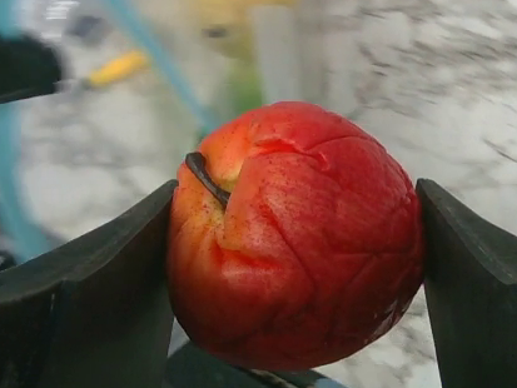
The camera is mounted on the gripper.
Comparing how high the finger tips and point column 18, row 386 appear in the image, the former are higher.
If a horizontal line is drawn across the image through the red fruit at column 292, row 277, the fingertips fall above it.
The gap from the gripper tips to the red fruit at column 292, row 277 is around 5.5 centimeters.
